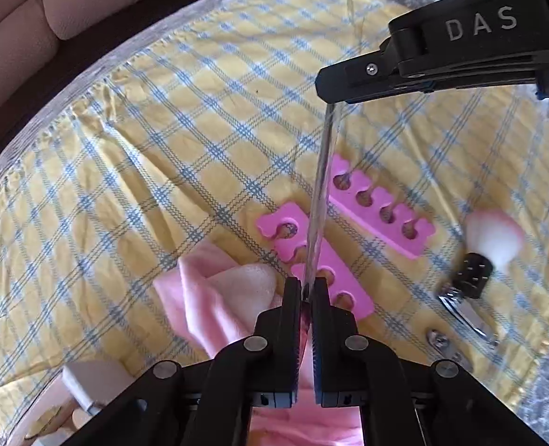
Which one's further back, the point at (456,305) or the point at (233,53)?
the point at (233,53)
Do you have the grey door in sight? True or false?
false
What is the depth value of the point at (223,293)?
156 millimetres
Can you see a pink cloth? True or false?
true
